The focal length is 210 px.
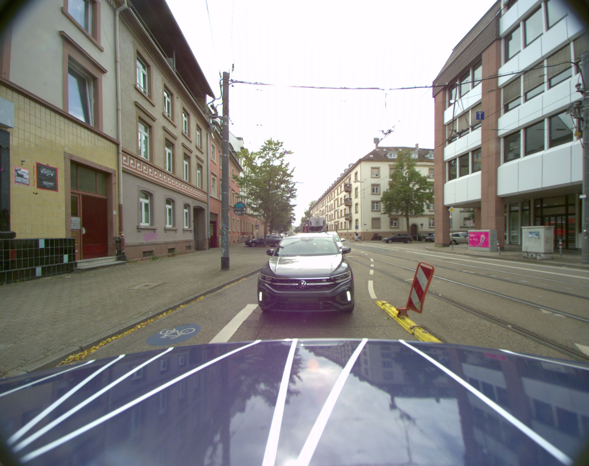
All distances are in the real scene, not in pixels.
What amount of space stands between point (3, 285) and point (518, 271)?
54.7 feet

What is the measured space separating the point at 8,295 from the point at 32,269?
110 centimetres

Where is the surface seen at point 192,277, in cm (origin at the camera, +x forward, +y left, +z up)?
(763, 381, -154)

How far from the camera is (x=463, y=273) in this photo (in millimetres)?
7985

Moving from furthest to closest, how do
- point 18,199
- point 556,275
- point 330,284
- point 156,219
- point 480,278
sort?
point 156,219 > point 556,275 > point 480,278 > point 18,199 > point 330,284

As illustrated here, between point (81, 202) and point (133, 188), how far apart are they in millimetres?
2443

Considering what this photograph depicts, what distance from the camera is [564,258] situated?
35.8ft

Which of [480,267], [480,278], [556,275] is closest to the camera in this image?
[480,278]

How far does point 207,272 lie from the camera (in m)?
8.68

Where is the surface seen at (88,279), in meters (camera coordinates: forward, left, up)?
(6.69, 6.70, -1.41)

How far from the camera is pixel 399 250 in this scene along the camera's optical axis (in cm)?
1837

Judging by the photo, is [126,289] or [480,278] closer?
[126,289]

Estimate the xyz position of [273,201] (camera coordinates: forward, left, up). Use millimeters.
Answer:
(24508, 2593, 3996)

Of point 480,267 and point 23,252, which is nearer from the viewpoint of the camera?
point 23,252

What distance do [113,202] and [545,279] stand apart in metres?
16.2

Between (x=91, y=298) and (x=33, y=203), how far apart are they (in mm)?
3528

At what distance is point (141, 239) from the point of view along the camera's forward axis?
1014cm

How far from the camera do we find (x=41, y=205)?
19.7 ft

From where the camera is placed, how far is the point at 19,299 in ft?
15.4

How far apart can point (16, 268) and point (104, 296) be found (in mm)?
2579

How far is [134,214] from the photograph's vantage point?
9.64 m

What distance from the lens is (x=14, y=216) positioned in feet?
17.8
